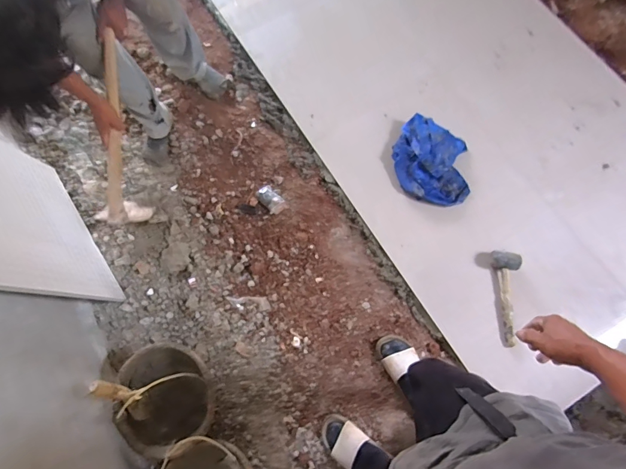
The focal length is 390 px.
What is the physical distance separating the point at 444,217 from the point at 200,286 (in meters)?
0.882

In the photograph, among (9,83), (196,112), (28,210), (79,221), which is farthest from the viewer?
(196,112)

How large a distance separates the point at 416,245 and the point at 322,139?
539mm

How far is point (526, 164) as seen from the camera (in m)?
1.397

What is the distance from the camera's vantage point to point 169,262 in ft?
4.444

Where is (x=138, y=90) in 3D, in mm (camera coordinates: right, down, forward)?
(-599, -497, 1340)

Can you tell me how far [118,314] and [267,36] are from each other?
1249mm

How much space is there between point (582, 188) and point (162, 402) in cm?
153.7

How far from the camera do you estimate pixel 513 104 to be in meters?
1.487

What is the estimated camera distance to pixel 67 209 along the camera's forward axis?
1336 mm

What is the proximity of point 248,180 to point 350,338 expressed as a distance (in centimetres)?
67.8

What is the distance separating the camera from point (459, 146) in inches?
56.03

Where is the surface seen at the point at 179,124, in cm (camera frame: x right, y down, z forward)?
(-52.0, -42.9, 152.2)

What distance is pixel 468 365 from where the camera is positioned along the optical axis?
4.139ft

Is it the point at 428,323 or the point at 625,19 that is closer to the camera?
the point at 428,323

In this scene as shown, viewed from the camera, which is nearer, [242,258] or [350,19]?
[242,258]

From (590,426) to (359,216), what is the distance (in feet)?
3.134

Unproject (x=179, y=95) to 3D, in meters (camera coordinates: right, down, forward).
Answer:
(-0.536, -0.557, 1.561)

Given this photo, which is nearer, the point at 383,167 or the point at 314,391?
the point at 314,391

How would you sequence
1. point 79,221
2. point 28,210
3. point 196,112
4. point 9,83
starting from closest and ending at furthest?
1. point 9,83
2. point 28,210
3. point 79,221
4. point 196,112

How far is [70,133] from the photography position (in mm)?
1513

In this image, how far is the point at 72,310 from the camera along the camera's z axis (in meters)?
1.159

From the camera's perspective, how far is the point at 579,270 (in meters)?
1.335
